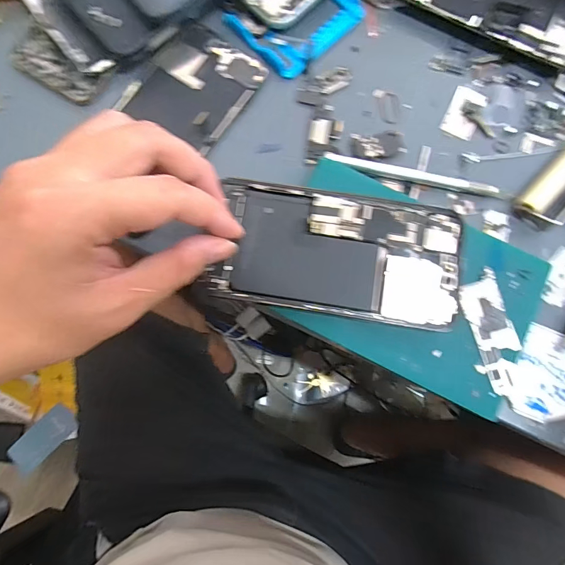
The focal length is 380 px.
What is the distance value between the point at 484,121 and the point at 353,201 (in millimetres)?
126

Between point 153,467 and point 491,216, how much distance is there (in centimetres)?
41.9

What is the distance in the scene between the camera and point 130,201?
0.516 ft

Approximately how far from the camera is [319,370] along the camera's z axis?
949mm

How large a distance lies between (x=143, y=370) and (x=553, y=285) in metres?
0.414

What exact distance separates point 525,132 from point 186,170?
0.805ft

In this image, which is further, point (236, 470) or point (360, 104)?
point (236, 470)

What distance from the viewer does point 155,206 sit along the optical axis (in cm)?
16.4

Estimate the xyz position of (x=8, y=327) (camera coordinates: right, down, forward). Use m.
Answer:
(-0.112, 0.018, 0.154)

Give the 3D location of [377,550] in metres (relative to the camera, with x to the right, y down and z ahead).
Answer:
(0.112, 0.315, 0.441)

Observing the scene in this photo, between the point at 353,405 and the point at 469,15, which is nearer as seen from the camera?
the point at 469,15

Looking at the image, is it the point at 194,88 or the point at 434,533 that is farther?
the point at 434,533

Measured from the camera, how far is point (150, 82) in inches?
10.72

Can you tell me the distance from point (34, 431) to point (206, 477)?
634 millimetres

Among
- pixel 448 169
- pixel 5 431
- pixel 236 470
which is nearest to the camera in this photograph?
pixel 448 169

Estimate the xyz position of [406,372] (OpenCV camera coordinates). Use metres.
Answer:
(0.075, 0.055, 0.229)

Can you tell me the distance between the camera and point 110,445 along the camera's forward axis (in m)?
0.433

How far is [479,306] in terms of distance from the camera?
0.772ft

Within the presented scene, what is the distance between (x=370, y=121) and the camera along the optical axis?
0.893ft

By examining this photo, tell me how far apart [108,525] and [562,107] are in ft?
1.853

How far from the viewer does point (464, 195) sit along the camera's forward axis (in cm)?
26.5

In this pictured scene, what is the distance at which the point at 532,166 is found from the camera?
268mm

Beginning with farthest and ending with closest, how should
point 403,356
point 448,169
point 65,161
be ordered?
point 448,169
point 403,356
point 65,161
